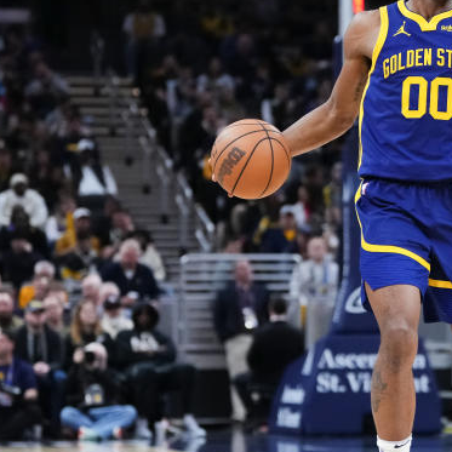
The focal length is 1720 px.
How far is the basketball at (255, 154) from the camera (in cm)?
612.5
